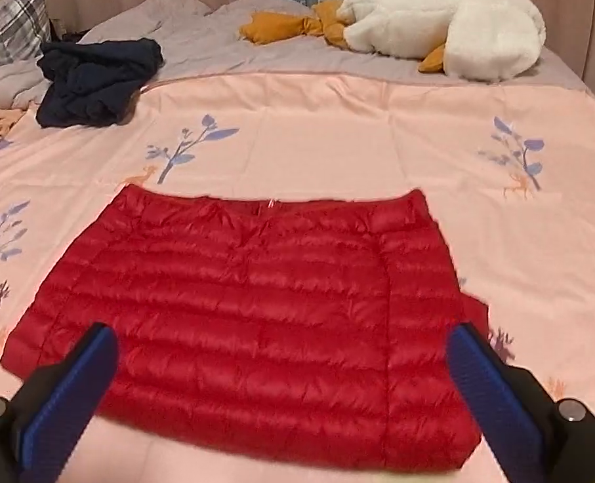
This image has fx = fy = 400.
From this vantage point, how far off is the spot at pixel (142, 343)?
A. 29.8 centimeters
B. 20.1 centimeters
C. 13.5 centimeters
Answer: A
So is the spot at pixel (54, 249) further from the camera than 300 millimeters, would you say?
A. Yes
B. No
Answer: A
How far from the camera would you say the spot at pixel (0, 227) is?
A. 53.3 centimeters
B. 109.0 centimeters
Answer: A
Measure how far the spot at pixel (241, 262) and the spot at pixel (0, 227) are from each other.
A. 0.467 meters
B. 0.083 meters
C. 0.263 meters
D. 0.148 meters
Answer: A
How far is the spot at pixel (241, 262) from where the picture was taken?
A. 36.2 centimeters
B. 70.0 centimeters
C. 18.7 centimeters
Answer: A
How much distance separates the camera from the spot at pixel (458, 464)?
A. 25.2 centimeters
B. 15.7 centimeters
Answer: A
